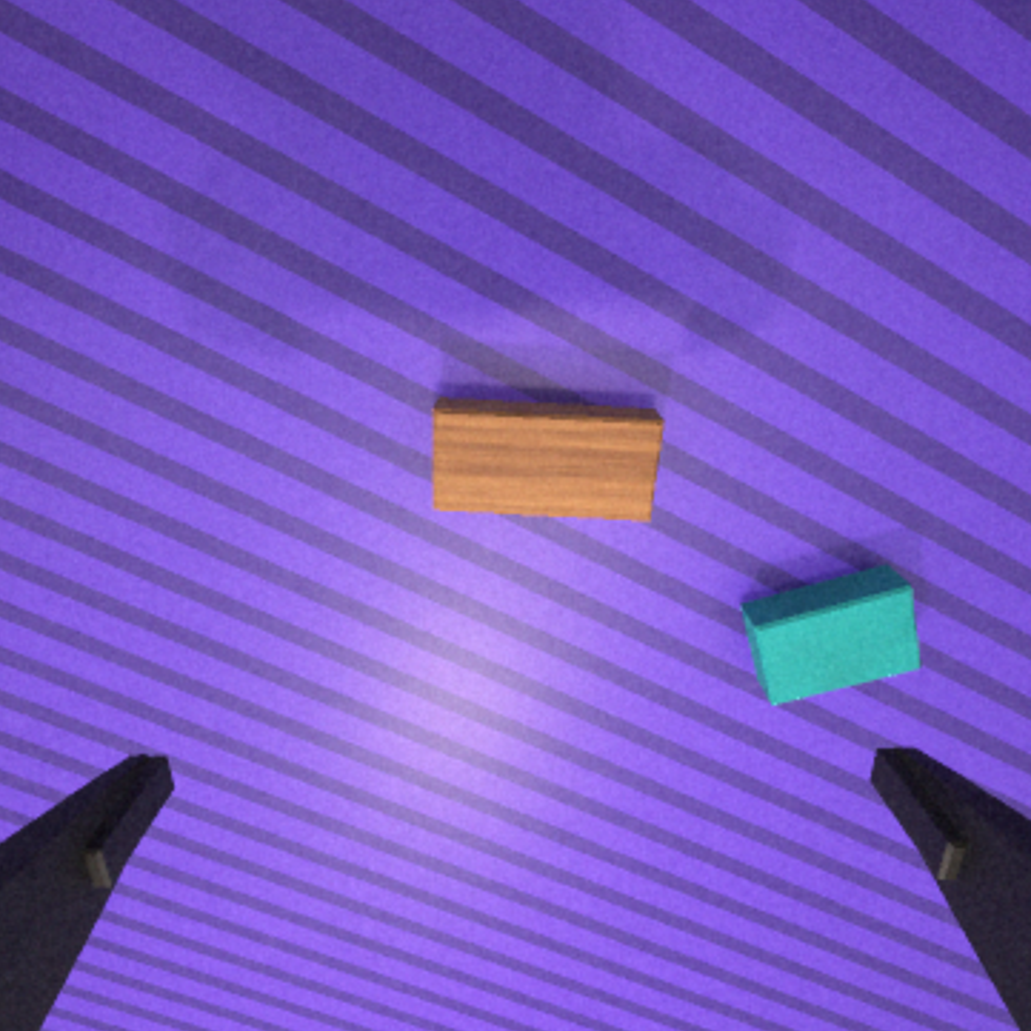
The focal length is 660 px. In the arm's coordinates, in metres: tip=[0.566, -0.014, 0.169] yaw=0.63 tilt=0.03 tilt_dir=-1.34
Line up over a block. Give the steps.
Block: pixel (544, 458)
Spot straight below the gripper: (520, 483)
Gap right in the image ≈ 0.009 m
Gap up in the image ≈ 0.009 m
Image right, in the arm's axes = (cos(yaw), sin(yaw)) = (cos(0.63), sin(0.63)) = (0.808, 0.589)
Image up, in the arm's axes = (-sin(yaw), cos(yaw)) = (-0.589, 0.808)
Move = gap right × image right + gap up × image up = 0.009 × (0.808, 0.589) + 0.009 × (-0.589, 0.808) = (0.002, 0.013) m
New position = tip + move = (0.566, -0.014) + (0.002, 0.013) = (0.568, -0.001) m
Distance to move = √(0.002² + 0.013²) = 0.013 m
Lined up already (within 0.02 m)? 0.013 < 0.02, so yes
